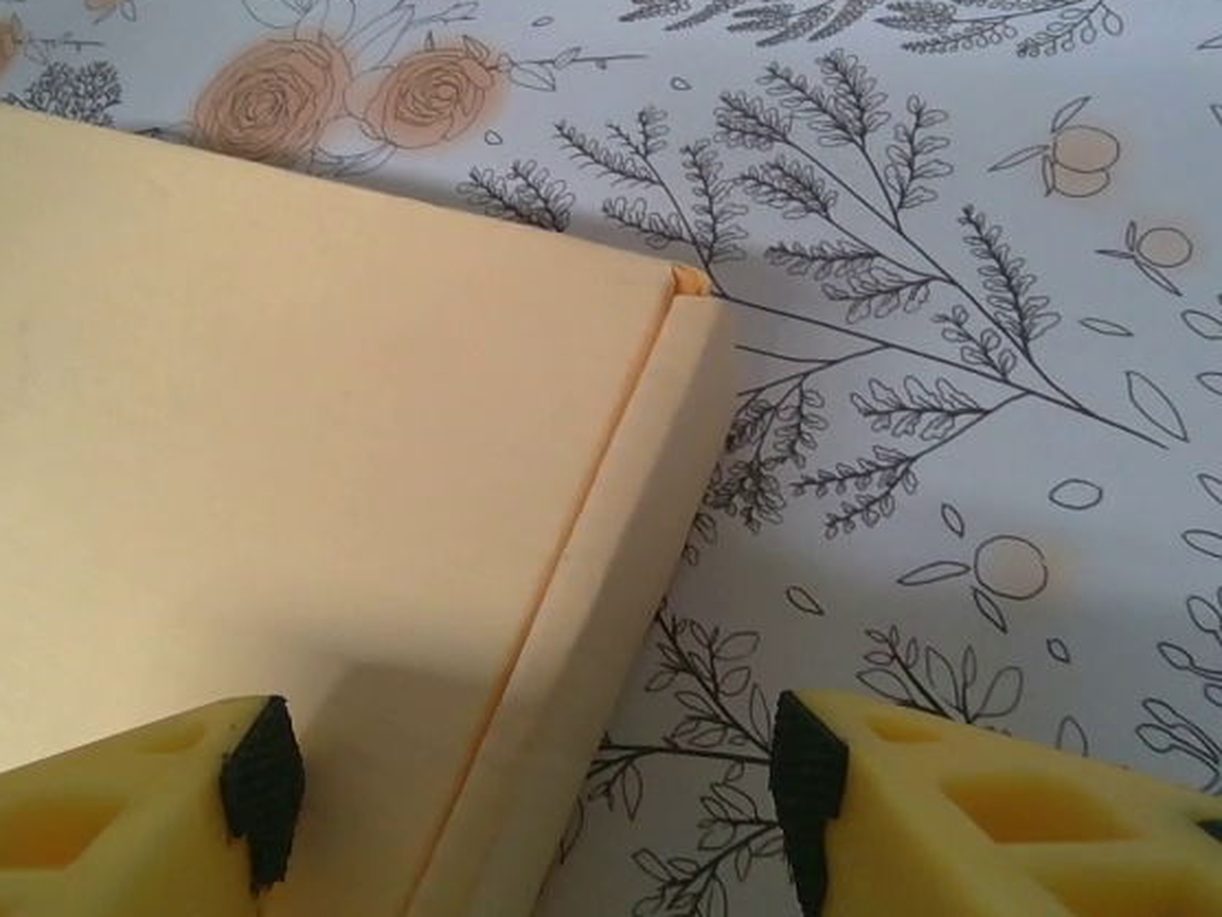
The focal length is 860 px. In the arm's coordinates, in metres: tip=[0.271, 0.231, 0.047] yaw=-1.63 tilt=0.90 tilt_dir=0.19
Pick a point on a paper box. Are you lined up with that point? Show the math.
Paper box: pixel (191, 428)
Spot straight below the gripper: (537, 733)
Error right in the image ≈ -0.045 m
Error up in the image ≈ 0.040 m
Image right, in the arm's axes = (cos(yaw), sin(yaw)) = (cos(-1.63), sin(-1.63)) = (-0.059, -0.998)
Image up, in the arm's axes = (-sin(yaw), cos(yaw)) = (0.998, -0.059)
Move = error right · image right + error up · image up = -0.045 · (-0.059, -0.998) + 0.040 · (0.998, -0.059) = (0.043, 0.043) m
Goal = tip + move = (0.271, 0.231) + (0.043, 0.043) = (0.314, 0.274) m
Length of the move = √(0.043² + 0.043²) = 0.061 m
Lined up (within 0.02 m)? 0.061 ≥ 0.02, so no
